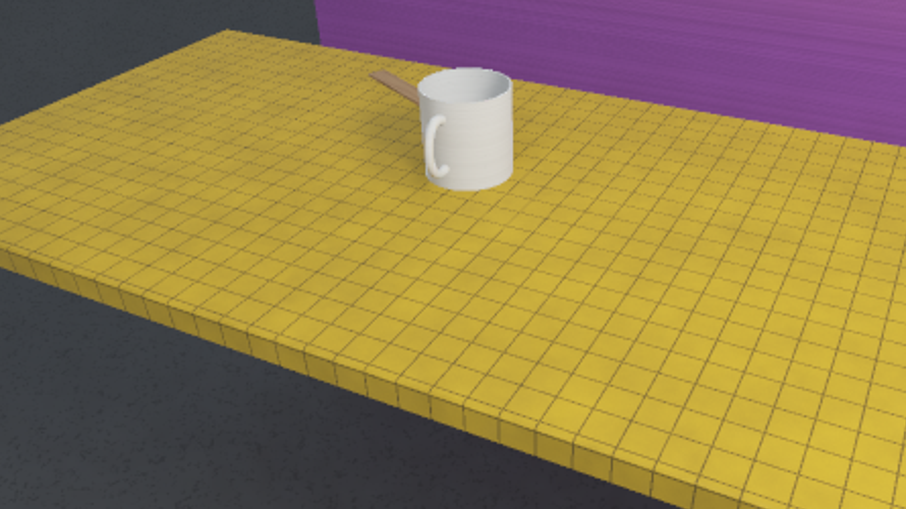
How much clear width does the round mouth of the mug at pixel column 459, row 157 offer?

9.2 cm

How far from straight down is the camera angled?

58 deg

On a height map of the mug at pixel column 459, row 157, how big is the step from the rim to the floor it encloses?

9.2 cm

